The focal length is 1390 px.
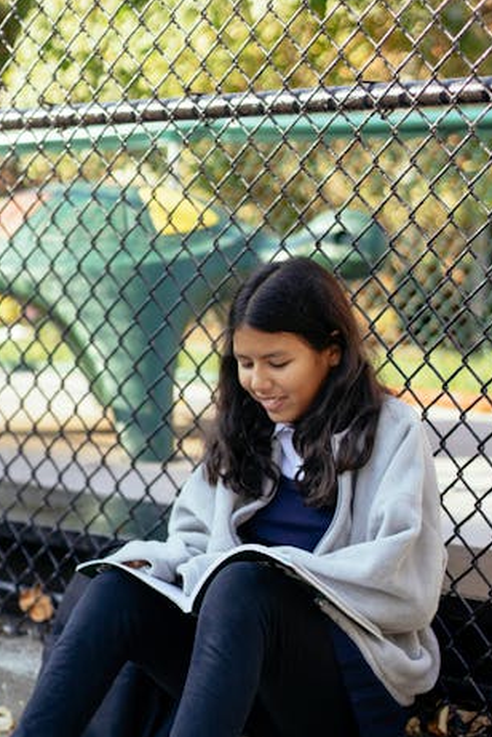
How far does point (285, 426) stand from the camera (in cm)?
311

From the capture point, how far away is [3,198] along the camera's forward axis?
4.86m

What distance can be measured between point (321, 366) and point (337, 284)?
0.18m

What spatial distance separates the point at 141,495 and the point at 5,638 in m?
0.61

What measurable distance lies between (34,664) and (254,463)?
1115 mm

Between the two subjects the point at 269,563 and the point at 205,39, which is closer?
the point at 269,563

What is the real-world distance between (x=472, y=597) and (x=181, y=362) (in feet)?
10.7

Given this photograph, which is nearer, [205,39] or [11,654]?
[11,654]

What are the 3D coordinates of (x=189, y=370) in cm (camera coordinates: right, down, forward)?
(-28, 1, 692)

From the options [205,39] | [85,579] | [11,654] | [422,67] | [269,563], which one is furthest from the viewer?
[422,67]

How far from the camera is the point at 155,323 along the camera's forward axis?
485 centimetres

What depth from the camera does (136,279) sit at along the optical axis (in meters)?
4.92

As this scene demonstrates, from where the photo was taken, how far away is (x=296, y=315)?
2.97m

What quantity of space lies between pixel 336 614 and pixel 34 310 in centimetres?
326

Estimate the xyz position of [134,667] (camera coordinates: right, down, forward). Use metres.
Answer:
(-0.26, 0.70, 3.20)

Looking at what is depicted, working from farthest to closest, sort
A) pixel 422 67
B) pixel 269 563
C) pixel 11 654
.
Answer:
pixel 422 67
pixel 11 654
pixel 269 563

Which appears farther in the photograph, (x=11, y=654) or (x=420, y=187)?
(x=420, y=187)

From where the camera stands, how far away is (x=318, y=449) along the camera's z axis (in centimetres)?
296

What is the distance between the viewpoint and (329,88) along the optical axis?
3.22 metres

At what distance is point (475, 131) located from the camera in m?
3.10

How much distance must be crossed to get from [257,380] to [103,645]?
653mm

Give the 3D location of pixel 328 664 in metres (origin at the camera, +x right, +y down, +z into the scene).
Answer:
(0.17, 0.61, 2.83)

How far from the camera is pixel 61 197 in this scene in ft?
15.1
